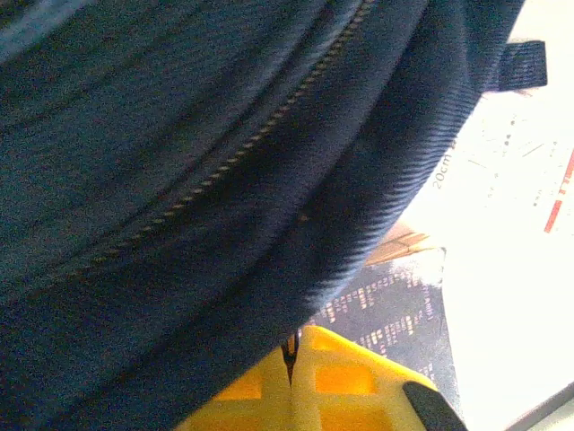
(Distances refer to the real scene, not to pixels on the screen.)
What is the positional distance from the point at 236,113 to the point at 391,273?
115 mm

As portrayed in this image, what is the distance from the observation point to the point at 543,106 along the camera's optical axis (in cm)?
20.3

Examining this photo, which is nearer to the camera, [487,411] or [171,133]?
[171,133]

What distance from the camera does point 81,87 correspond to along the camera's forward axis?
0.086 m

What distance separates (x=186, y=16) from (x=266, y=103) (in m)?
0.030

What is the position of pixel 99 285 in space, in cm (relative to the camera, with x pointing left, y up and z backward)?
(4.4, -1.7, -8.1)

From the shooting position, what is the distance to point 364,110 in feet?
0.323

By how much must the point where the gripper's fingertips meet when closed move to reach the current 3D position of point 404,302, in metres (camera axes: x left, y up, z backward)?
(-0.057, -0.010, -0.083)

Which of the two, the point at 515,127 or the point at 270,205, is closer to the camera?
the point at 270,205

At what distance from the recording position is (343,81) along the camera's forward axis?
99mm

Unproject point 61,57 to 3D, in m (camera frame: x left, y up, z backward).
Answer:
(0.055, 0.038, -0.085)

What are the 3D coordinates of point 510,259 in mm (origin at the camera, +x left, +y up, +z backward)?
(-132, -28, -208)

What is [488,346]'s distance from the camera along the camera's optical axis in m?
0.209

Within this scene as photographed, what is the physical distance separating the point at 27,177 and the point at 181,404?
2.45 inches

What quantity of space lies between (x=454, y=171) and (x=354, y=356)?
146mm

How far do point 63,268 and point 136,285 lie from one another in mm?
18

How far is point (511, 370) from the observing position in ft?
0.713

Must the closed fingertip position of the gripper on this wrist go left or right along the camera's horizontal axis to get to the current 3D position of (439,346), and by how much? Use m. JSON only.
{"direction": "right", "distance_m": 0.080}

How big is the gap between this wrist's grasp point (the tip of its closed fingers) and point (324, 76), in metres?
0.074

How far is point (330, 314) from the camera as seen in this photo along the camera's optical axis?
16.3 cm

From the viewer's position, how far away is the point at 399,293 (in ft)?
0.572

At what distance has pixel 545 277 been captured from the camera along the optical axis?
0.718 ft

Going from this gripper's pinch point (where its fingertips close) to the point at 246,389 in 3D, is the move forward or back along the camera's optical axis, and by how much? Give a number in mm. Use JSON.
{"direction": "back", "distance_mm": 22}
